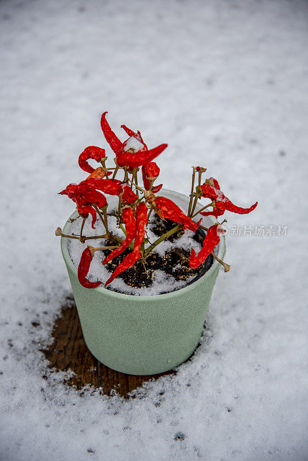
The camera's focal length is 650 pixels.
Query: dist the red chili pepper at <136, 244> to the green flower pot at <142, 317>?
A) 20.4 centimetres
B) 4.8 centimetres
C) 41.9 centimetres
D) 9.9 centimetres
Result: D) 9.9 centimetres
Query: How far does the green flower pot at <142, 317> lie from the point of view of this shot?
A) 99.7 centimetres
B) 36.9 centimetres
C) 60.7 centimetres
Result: C) 60.7 centimetres
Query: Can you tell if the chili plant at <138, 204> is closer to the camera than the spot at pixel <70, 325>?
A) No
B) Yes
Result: B) Yes
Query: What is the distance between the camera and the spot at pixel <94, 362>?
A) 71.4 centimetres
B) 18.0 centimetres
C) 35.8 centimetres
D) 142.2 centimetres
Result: A) 71.4 centimetres
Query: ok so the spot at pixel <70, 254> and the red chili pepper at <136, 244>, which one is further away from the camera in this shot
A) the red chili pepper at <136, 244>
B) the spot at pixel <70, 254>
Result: B) the spot at pixel <70, 254>
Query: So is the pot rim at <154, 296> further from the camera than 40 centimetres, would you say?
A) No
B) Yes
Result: B) Yes
